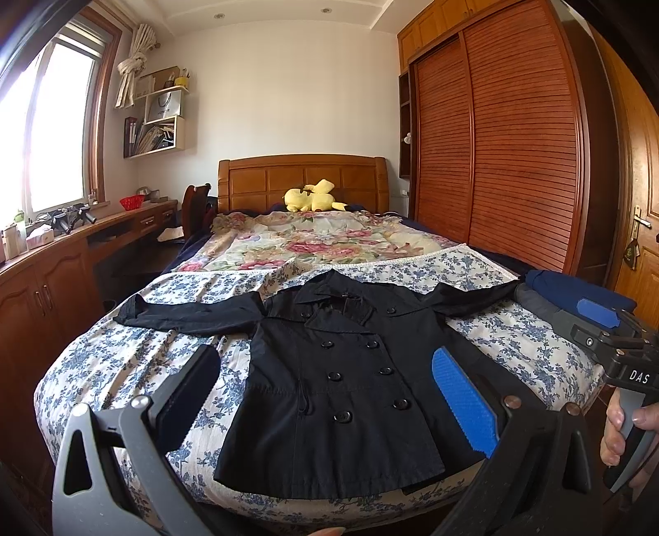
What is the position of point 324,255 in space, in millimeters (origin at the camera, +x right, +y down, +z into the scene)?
(-12, -82, 1133)

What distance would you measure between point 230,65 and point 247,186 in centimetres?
121.4

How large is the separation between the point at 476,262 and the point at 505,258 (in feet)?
0.530

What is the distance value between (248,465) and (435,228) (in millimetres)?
1719

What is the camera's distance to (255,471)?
0.742 ft

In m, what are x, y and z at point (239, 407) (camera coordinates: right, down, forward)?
(-0.128, 0.193, 0.315)

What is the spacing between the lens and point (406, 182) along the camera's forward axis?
2.216m

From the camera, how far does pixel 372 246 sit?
125.4 centimetres

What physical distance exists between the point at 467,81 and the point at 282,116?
150.2 centimetres

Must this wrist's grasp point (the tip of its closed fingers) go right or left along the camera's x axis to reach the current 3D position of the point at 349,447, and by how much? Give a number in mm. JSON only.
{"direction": "right", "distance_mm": 29}

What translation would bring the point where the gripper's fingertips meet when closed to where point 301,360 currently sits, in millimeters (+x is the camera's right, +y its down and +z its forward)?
(-50, 129, 330)

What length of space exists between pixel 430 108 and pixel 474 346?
172.4 centimetres

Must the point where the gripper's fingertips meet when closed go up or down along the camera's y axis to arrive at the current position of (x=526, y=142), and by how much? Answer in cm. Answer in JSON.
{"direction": "up", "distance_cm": 60.1}

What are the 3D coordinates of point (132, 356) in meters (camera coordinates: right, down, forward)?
(-0.436, 0.184, 0.419)

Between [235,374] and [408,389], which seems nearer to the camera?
[408,389]

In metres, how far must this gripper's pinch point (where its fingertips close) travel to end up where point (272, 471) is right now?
0.237

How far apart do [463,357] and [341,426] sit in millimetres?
280

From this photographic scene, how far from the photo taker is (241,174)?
1.907 m

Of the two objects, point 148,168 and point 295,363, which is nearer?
point 295,363

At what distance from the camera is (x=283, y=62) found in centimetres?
164.0

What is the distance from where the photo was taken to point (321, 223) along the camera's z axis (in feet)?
5.585

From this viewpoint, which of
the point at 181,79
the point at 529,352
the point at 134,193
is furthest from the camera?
the point at 134,193

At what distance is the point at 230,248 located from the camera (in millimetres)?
1220

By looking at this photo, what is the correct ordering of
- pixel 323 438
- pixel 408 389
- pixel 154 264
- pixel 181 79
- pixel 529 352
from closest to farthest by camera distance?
pixel 323 438
pixel 408 389
pixel 529 352
pixel 154 264
pixel 181 79

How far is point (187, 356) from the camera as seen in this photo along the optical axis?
1.519 ft

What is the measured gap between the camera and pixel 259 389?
1.211 ft

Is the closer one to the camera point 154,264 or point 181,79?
point 154,264
